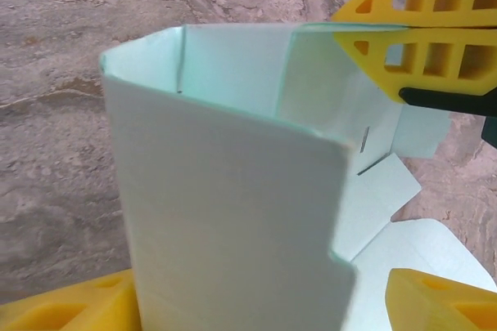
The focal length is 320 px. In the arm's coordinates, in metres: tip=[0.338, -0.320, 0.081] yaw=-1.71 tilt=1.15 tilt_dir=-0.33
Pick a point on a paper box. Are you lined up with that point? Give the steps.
Paper box: pixel (229, 231)
Where the gripper would land if lowered vertically: (214, 329)
Error right in the image ≈ -0.023 m, ignoring height (the point only appears right of the landing spot because of the viewpoint)
Error up in the image ≈ -0.003 m
Image right, in the arm's axes = (cos(yaw), sin(yaw)) = (cos(-1.71), sin(-1.71)) = (-0.139, -0.990)
Image up, in the arm's axes = (-sin(yaw), cos(yaw)) = (0.990, -0.139)
Move = error right × image right + error up × image up = -0.023 × (-0.139, -0.990) + (-0.003) × (0.990, -0.139) = (0.000, 0.023) m
New position = tip + move = (0.338, -0.320) + (0.000, 0.023) = (0.338, -0.297) m
Distance to move = √(0.000² + 0.023²) = 0.023 m
Lined up (within 0.02 m)? 0.023 ≥ 0.02, so no
